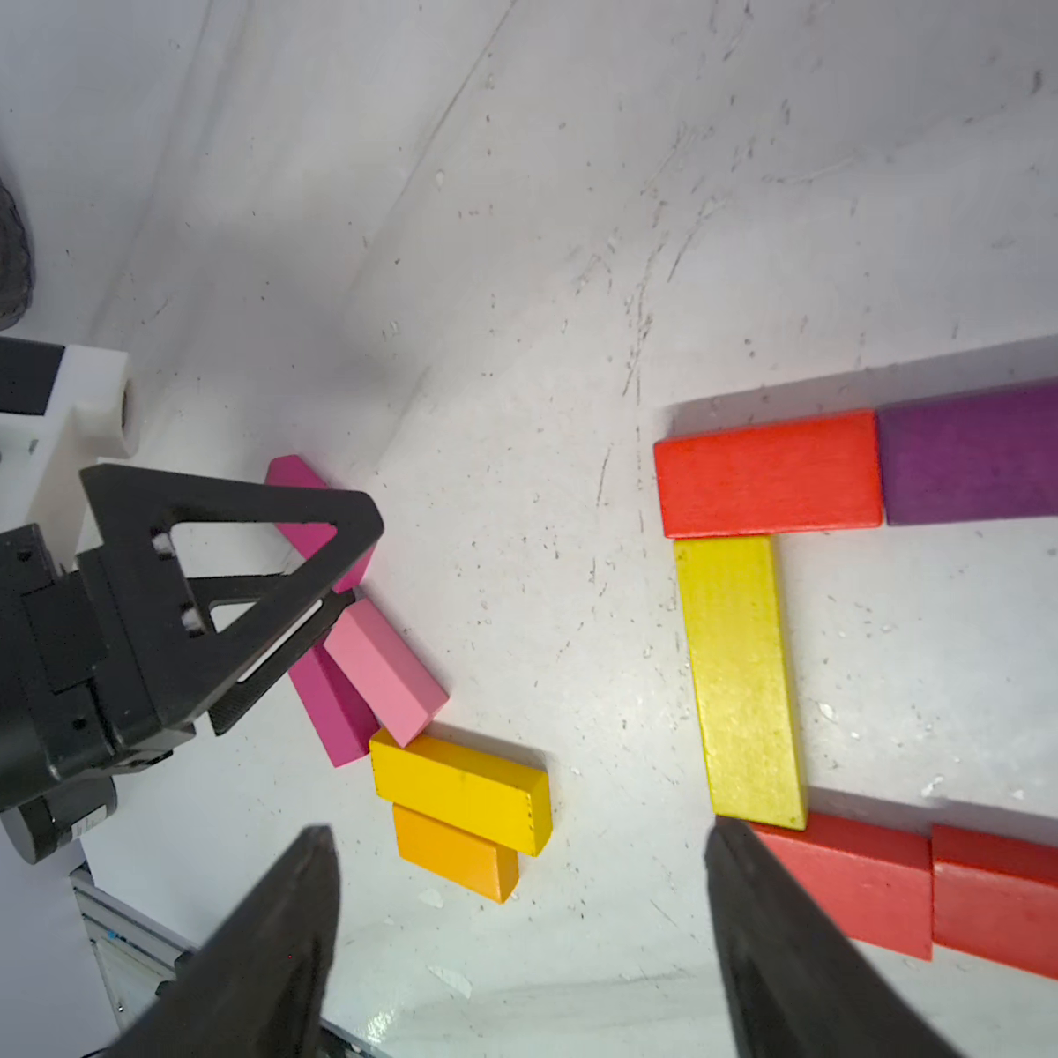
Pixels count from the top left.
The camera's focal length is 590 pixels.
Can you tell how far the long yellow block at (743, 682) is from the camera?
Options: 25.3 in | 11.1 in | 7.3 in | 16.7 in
7.3 in

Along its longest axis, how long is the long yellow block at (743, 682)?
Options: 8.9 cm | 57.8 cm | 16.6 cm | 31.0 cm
8.9 cm

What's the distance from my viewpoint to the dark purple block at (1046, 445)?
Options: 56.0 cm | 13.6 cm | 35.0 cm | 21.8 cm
13.6 cm

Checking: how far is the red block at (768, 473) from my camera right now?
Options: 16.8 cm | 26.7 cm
16.8 cm

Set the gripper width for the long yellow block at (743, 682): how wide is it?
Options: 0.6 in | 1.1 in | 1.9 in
1.1 in

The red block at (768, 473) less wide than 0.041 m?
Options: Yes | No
Yes

